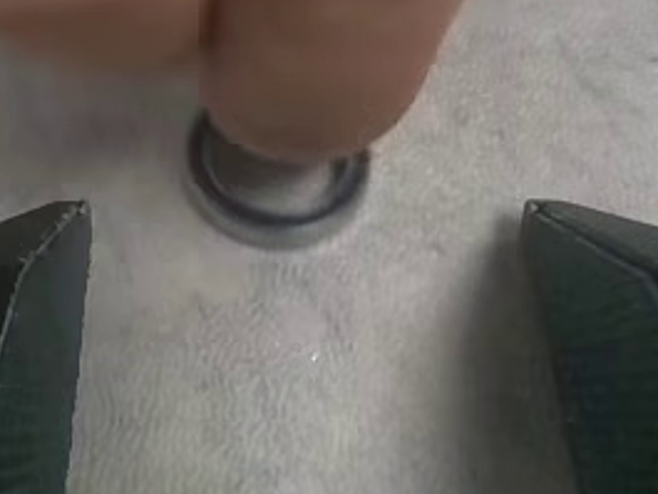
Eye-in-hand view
> Estimate the real-world distance between the spot at column 21, row 120 and the spot at column 535, row 311. Roughly is fine.
5cm
> Checking: how far is the spot at column 189, row 435 from the spot at column 552, row 341? Roughly is fine.
3cm
> Report the depth value at the spot at column 189, row 435. Roughly is fine.
8cm
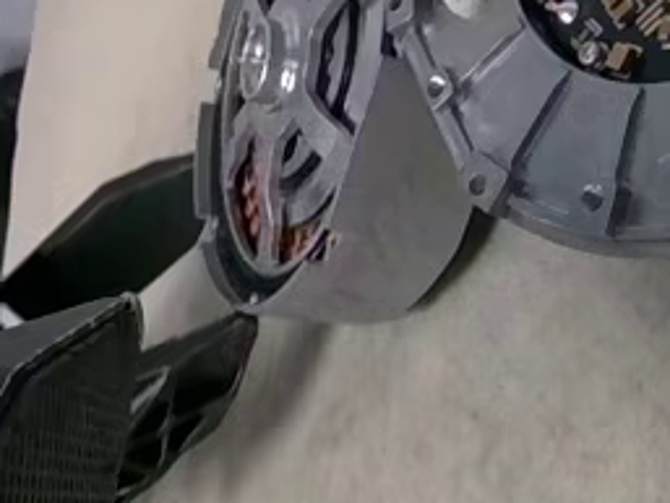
> Estimate the real-world distance between the spot at column 16, row 394 and the spot at column 256, row 178. Roughly is fine.
12cm
> Checking: how far is the spot at column 626, row 488 from the spot at column 3, row 402? Roughly is fine.
9cm
> Report the depth value at the spot at column 441, row 340. Roughly is fine.
18cm
